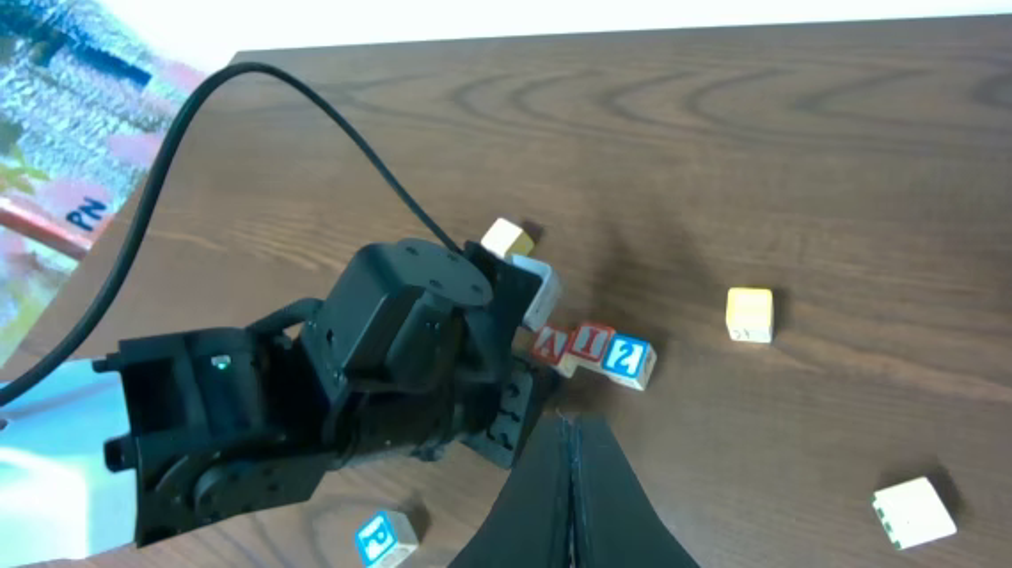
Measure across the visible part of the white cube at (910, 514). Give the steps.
Physical span ≈ 3.4 cm
Edge pixels: (883, 523), (942, 504)
Span in pixels = √((942 - 883)² + (523 - 504)²) = 62 px
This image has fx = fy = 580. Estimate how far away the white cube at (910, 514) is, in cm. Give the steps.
Distance from the camera = focal length × physical span / span in pixels = 580 × 3.4 / 62 = 31.8 cm
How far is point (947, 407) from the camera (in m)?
0.367
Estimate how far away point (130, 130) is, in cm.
104.7
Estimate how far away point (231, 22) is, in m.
0.913
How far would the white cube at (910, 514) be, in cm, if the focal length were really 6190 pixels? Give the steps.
Distance from the camera = focal length × physical span / span in pixels = 6190 × 3.4 / 62 = 339.5 cm
